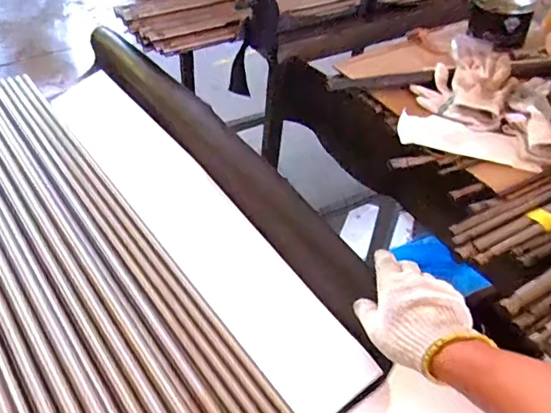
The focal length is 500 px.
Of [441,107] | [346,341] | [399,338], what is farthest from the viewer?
[441,107]

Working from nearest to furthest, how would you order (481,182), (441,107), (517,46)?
(481,182), (441,107), (517,46)

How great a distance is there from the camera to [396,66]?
1.052 m

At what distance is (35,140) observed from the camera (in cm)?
93.3

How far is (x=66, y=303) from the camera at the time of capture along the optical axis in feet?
2.211

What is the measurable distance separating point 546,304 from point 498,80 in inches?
19.16

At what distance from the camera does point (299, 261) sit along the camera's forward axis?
0.743 meters

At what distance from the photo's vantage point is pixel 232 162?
82.1 cm

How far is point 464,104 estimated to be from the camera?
2.878 feet

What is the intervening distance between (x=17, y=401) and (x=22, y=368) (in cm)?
4.2

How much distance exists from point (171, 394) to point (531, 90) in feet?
2.569

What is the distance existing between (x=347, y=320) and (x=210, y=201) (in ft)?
1.039

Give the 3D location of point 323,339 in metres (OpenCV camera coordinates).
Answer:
(0.068, 0.187, 0.697)

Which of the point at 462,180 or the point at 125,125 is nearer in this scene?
the point at 462,180

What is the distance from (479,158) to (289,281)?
15.16 inches

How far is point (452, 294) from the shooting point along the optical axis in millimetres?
546

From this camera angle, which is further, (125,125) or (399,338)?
(125,125)

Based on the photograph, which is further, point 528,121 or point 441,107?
point 441,107

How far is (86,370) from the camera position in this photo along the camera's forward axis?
0.606 m

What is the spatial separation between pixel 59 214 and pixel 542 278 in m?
0.708

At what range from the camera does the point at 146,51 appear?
1017mm

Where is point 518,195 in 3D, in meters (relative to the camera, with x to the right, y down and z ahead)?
(0.367, -0.016, 0.750)

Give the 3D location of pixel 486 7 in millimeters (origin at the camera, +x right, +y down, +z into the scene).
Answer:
(456, -430, 1071)
